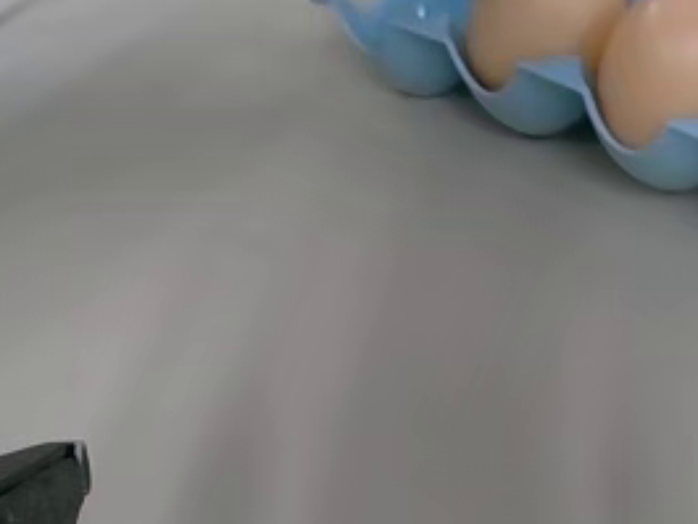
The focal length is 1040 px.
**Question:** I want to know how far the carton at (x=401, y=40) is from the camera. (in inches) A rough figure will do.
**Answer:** approx. 12 inches

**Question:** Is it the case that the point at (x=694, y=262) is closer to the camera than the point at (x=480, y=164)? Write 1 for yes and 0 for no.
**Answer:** 1

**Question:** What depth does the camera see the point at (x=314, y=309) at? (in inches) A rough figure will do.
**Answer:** approx. 10 inches

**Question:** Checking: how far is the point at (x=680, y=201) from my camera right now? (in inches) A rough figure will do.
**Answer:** approx. 11 inches

